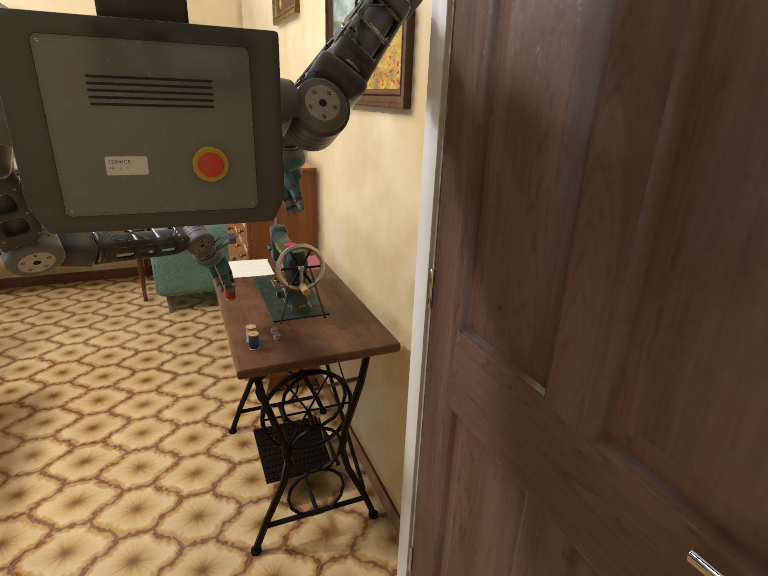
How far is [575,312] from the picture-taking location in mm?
657

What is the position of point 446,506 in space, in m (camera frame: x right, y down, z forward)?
(0.145, 0.508, 1.118)

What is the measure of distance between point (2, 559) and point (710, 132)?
215.0 cm

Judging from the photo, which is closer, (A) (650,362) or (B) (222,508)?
(A) (650,362)

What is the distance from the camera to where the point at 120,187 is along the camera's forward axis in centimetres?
64.4

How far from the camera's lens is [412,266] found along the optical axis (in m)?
1.357

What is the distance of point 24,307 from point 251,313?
2710 mm

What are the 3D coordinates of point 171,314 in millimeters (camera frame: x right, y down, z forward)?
(-1452, 181, 3288)

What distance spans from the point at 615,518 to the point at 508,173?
512mm

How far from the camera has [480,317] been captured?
2.896 ft

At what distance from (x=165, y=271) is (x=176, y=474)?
1607 millimetres

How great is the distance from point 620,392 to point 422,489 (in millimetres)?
730

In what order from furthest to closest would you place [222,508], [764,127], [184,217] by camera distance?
[222,508]
[184,217]
[764,127]

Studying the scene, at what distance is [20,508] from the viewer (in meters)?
1.741

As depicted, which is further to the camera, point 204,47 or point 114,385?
point 114,385

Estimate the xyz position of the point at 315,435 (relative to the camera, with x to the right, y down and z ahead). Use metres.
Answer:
(-0.283, 0.609, 1.988)

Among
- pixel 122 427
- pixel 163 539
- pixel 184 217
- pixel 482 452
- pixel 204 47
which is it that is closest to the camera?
pixel 204 47

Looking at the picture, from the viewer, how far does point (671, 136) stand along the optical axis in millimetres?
509

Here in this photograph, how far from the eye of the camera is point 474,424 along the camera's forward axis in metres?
0.938

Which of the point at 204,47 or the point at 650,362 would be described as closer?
the point at 650,362

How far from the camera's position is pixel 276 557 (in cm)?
159.2

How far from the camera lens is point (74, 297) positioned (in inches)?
137.70

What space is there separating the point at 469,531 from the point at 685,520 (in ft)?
1.843
